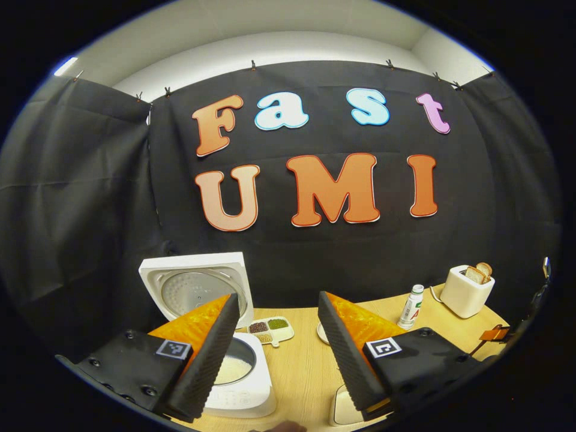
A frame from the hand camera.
Compute the depth of the spot at pixel (370, 320) in camera coordinates.
A. 21.0 centimeters
B. 9.8 centimeters
=> B. 9.8 centimeters
Out of the spot at pixel (385, 101) and the spot at pixel (211, 277), which is closer in?
A. the spot at pixel (211, 277)
B. the spot at pixel (385, 101)
=> A. the spot at pixel (211, 277)
What distance separates the spot at pixel (281, 286) from the camera?
A. 52.4 centimeters
B. 128.2 centimeters
C. 82.0 centimeters
=> C. 82.0 centimeters
What distance is the spot at pixel (382, 184) from the camera at?
A. 70.3 centimeters
B. 113.4 centimeters
C. 183.1 centimeters
=> A. 70.3 centimeters
How far away does the spot at pixel (309, 258) sit from the point where this was shot?
A. 18.2 centimeters
B. 37.7 centimeters
C. 78.2 centimeters
D. 8.8 centimeters
=> C. 78.2 centimeters
